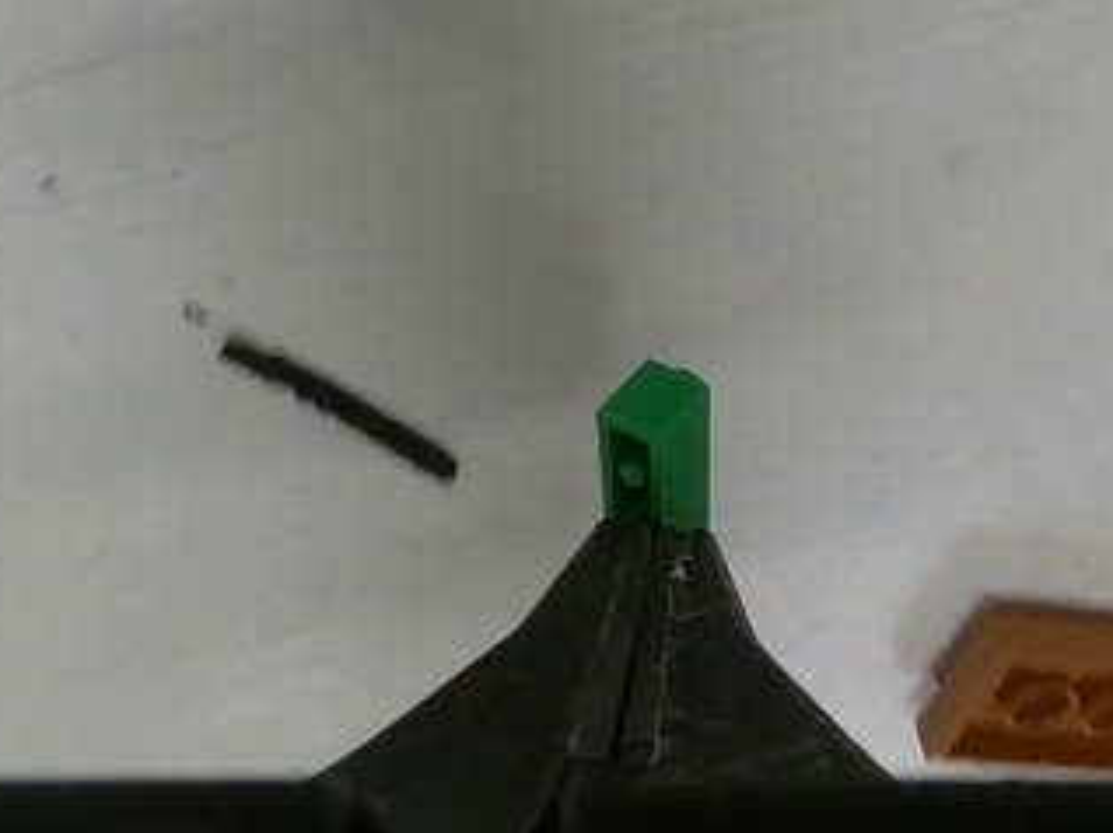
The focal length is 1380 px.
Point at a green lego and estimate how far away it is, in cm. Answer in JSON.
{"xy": [656, 414], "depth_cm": 14.1}
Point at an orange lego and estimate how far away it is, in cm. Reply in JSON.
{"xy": [1069, 687], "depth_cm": 23.7}
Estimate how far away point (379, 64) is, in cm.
15.1
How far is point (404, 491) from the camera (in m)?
0.20
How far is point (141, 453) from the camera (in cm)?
18.6
